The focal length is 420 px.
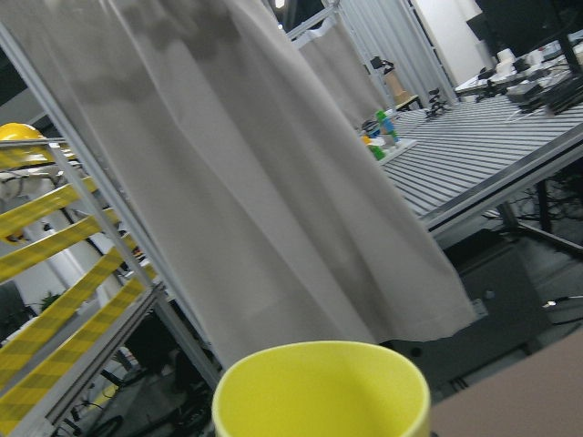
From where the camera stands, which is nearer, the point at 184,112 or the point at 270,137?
the point at 184,112

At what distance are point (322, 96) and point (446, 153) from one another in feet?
2.189

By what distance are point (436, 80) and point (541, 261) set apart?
0.972m

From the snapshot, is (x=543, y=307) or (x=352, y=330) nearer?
(x=352, y=330)

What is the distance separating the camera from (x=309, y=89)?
2.715 ft

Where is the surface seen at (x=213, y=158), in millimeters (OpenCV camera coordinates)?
(-157, -124, 854)

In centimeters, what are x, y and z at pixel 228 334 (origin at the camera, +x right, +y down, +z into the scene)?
(-14.6, 26.4, 97.6)

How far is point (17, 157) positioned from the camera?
1.815 metres

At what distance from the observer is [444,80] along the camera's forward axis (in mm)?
2046

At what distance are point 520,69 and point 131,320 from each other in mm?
2201

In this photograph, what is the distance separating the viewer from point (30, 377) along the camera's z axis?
4.241 feet

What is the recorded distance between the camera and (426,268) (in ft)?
2.971

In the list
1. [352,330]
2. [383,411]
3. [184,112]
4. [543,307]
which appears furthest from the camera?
[543,307]

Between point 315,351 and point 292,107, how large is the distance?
0.760m

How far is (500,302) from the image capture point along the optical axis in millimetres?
1250

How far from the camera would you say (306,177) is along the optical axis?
95.2 centimetres

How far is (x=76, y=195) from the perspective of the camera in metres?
2.033

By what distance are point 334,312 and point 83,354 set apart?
43.33 inches

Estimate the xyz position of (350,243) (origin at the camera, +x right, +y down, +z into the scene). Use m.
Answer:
(0.134, 0.053, 0.967)

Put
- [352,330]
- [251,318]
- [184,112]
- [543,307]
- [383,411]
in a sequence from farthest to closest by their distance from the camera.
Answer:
1. [543,307]
2. [251,318]
3. [352,330]
4. [184,112]
5. [383,411]

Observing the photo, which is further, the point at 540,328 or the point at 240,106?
the point at 540,328

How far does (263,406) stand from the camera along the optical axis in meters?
0.168

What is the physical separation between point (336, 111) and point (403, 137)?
129.4 cm
